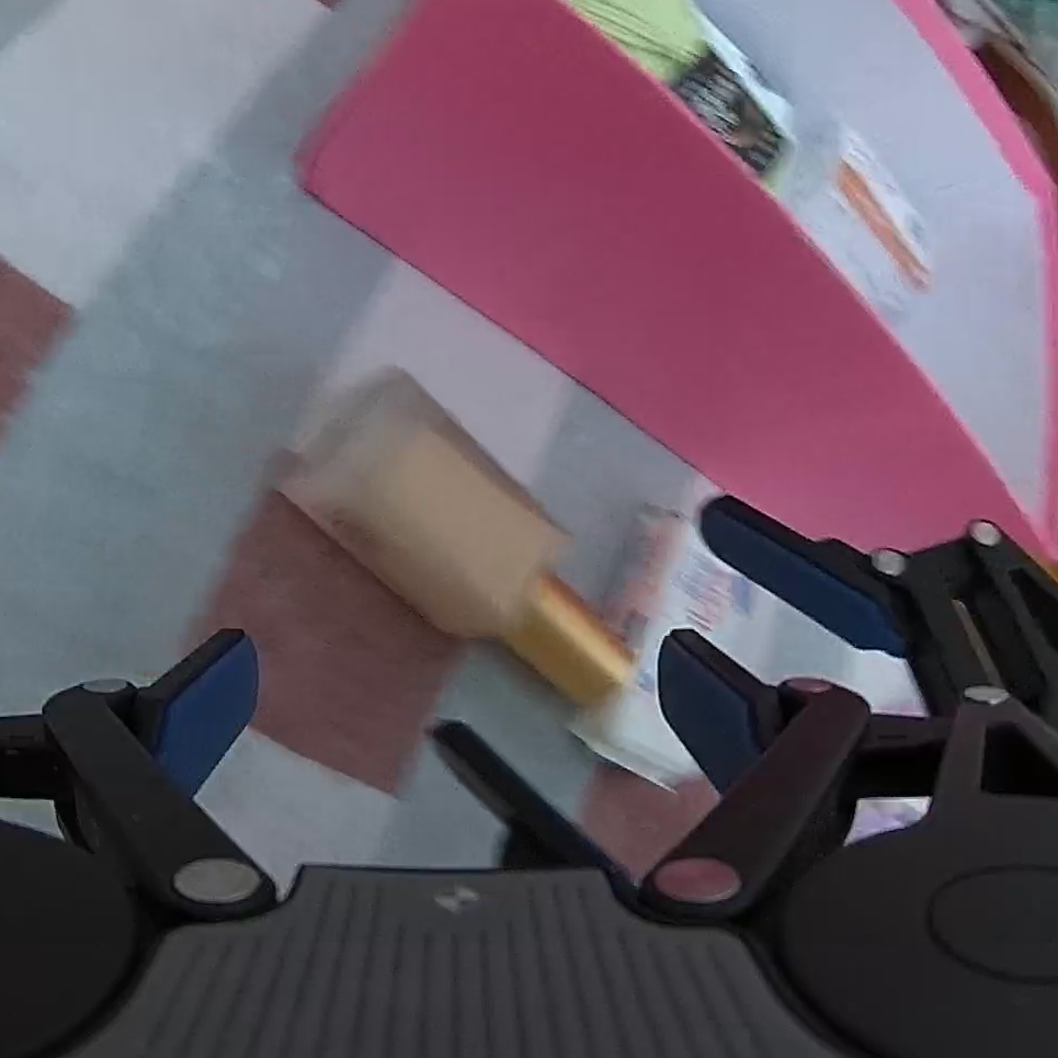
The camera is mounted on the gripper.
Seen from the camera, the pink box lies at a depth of 17.9 centimetres.
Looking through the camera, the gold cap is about 21.3 centimetres away.
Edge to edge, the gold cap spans 2.3 centimetres.
